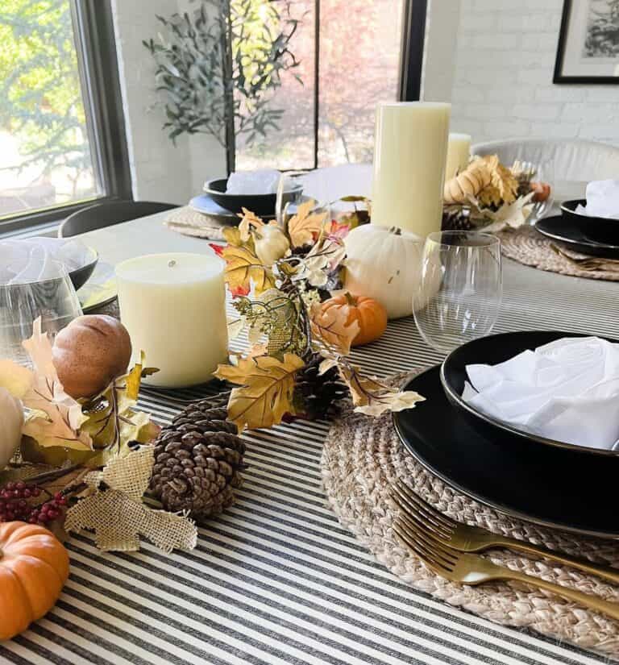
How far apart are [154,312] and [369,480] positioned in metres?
0.25

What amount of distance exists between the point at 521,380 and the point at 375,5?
316 cm

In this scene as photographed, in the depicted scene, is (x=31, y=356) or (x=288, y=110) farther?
(x=288, y=110)

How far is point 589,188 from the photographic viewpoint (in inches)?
39.5

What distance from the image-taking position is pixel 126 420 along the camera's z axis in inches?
16.7

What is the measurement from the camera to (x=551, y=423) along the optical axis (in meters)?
0.39

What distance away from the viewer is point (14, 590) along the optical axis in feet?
1.02

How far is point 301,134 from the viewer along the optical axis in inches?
128

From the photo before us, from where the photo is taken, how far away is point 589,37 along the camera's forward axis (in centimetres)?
273

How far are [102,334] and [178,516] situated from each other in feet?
0.52

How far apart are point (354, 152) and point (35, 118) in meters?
1.72

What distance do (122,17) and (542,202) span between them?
2.05 metres

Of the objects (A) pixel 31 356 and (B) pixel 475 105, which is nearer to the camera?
(A) pixel 31 356

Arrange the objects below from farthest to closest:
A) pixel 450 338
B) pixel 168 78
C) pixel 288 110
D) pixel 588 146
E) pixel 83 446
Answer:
1. pixel 288 110
2. pixel 168 78
3. pixel 588 146
4. pixel 450 338
5. pixel 83 446

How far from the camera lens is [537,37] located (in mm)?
2844

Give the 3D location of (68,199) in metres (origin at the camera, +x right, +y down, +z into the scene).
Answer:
(-1.02, -0.56, 2.53)

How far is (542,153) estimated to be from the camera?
205cm

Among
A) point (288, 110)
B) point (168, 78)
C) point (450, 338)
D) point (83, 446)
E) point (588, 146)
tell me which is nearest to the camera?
point (83, 446)

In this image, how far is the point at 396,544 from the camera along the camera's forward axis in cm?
38

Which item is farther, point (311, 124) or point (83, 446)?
point (311, 124)

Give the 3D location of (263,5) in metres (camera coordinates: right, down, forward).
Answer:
(-0.22, -1.61, 2.94)

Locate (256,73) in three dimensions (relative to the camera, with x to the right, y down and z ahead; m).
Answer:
(-0.26, -1.27, 2.93)

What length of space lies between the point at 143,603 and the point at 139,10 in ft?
9.12
